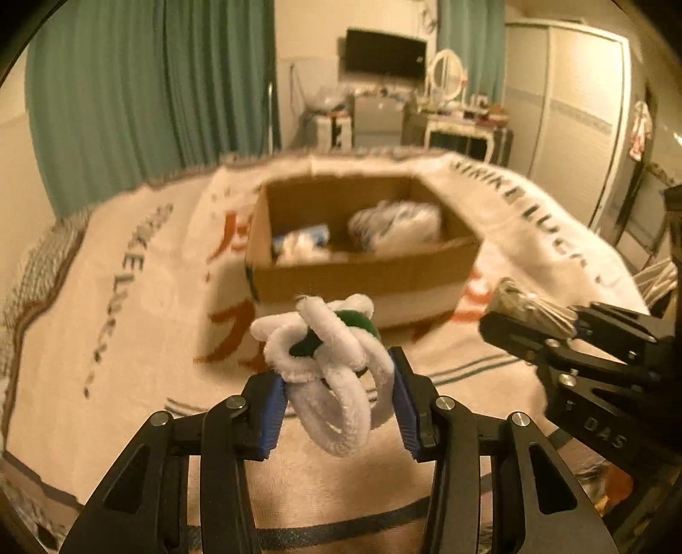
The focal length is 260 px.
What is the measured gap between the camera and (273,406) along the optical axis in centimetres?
7.9

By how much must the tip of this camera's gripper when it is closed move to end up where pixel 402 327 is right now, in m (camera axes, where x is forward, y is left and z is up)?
(0.148, -0.071, -0.010)

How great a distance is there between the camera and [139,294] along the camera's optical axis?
290mm

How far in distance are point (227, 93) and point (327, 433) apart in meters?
2.349

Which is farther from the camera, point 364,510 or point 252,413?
point 364,510

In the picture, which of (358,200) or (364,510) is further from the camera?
(358,200)

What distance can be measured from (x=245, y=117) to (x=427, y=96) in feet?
5.164

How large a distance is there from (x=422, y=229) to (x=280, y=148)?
6.935 feet

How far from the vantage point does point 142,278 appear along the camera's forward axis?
316 millimetres

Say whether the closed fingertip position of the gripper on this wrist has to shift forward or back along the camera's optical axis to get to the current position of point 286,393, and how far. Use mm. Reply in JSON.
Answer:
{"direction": "back", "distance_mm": 34}

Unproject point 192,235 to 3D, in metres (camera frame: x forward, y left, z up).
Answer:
(0.398, 0.252, 0.089)

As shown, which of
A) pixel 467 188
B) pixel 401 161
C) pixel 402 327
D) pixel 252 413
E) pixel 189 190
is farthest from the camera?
pixel 401 161

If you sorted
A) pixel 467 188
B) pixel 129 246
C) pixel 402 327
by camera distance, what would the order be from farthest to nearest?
pixel 467 188 > pixel 129 246 > pixel 402 327

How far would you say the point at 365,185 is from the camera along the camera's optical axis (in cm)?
34.2

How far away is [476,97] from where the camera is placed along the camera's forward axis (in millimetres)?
1775

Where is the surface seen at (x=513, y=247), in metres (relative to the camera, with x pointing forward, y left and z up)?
(0.352, -0.283, 0.063)

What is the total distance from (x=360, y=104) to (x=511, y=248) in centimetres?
171.9

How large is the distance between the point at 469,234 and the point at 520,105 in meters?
2.759

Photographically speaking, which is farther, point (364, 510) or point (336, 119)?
point (336, 119)

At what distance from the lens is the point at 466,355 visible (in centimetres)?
25.1

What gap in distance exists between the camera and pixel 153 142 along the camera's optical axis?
126.8cm

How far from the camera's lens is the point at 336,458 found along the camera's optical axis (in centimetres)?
18.2

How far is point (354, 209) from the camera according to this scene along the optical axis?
36.2cm

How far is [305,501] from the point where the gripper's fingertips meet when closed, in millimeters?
135

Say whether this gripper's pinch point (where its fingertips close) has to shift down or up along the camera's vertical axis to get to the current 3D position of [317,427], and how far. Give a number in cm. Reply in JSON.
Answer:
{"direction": "down", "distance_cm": 2.0}

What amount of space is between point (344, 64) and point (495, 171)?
6.229 feet

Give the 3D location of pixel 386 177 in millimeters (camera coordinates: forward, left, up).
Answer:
(341, -68, 152)
